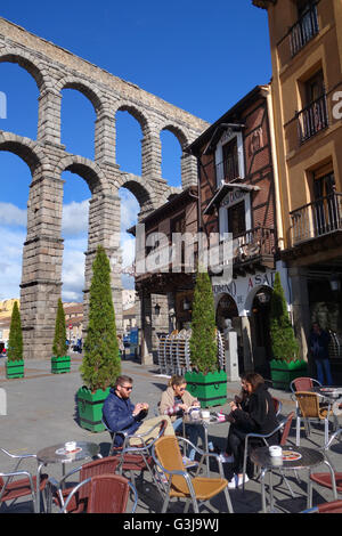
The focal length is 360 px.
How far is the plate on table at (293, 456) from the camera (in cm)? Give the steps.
Edges: (282, 455), (301, 456)
True span ≈ 18.9 cm
Span in the image = √((301 - 282)² + (456 - 455)²) = 19 px
Depth = focal length × true span / span in the image = 360 × 18.9 / 19 = 358.1 cm
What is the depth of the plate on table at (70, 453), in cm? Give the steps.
Edges: (55, 451), (82, 450)
True span ≈ 28.3 cm
Span in the image = √((82 - 55)² + (451 - 450)²) = 27 px
Depth = focal length × true span / span in the image = 360 × 28.3 / 27 = 377.3 cm
